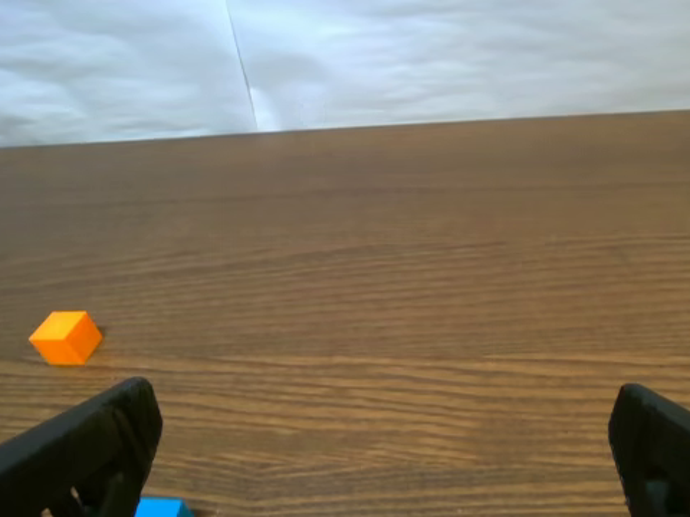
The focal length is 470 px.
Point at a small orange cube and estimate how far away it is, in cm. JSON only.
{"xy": [65, 338], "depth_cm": 30.7}
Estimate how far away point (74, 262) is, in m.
0.42
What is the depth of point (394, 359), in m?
0.30
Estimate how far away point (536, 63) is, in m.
0.55
